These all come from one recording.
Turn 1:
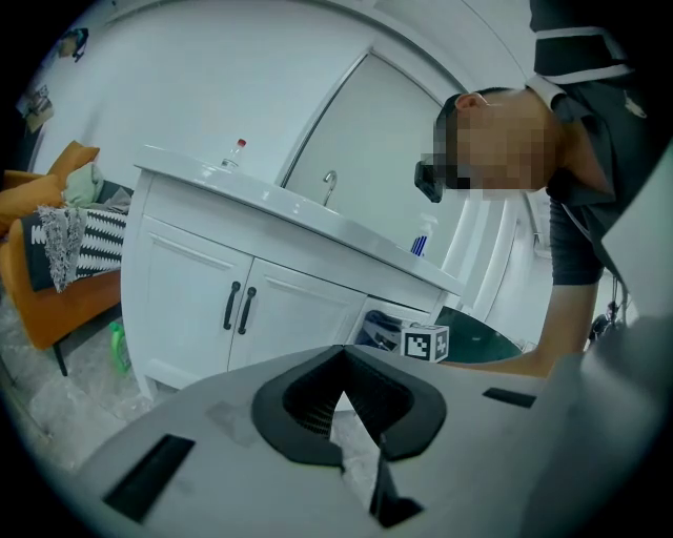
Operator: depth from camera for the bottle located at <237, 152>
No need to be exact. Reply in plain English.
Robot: Looks like 461 millimetres.
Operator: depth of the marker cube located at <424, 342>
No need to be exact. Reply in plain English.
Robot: 260 millimetres from the camera.
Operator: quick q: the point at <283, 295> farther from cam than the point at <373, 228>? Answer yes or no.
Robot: no
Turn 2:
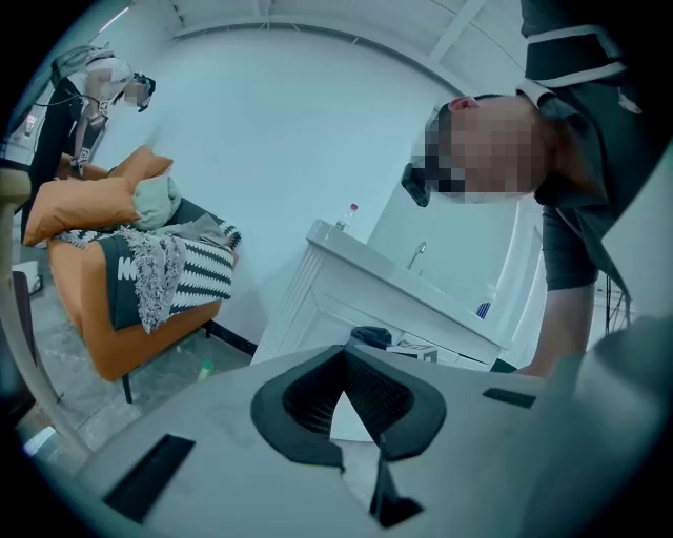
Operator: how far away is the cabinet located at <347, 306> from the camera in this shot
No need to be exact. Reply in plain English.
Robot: Its depth is about 356 millimetres.
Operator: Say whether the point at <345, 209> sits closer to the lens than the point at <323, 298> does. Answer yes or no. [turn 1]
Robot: no
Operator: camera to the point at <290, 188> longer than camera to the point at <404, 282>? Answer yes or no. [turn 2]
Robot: yes
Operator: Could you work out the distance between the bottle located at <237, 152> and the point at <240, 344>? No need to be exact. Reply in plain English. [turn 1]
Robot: Close to 653 millimetres.
